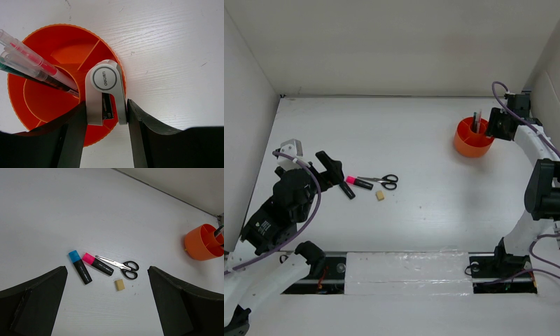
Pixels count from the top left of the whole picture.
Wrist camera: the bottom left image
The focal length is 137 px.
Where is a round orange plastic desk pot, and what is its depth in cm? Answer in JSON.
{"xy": [203, 243], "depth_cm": 52.3}
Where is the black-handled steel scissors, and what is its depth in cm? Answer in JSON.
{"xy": [120, 267], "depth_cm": 45.7}
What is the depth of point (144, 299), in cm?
45.9
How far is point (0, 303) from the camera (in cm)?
6.3
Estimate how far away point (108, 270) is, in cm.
42.7
